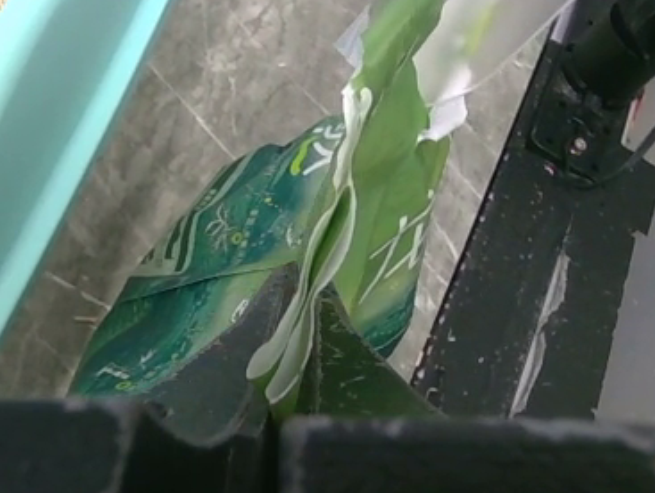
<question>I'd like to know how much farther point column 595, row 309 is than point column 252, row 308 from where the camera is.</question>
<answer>approximately 36 cm</answer>
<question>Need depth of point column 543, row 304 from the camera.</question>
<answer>approximately 47 cm</answer>
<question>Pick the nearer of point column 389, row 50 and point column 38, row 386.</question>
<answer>point column 389, row 50</answer>
